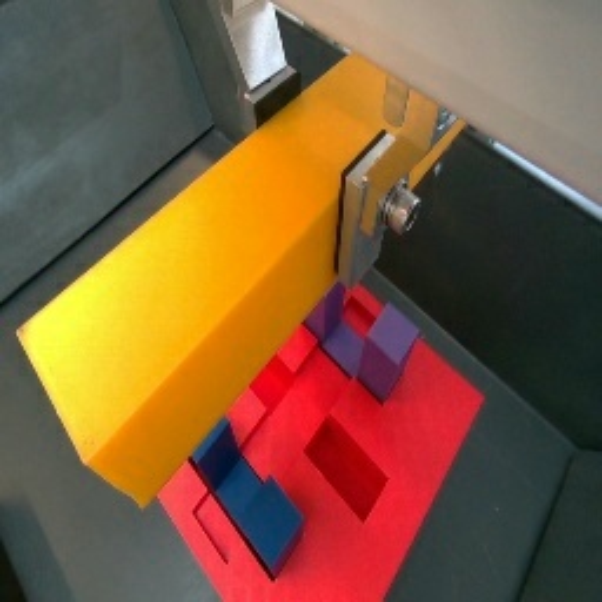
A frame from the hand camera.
Would the board at pixel column 412, row 436 be farther from the viewpoint than the bar at pixel column 203, row 295?
[a] No [b] Yes
b
Is the grip at pixel column 318, row 146 out past 92 mm from the camera?
[a] Yes [b] No
a
How much distance separates the camera from the spot at pixel column 551, row 219?
[a] 619 mm [b] 417 mm [c] 189 mm [d] 280 mm
d
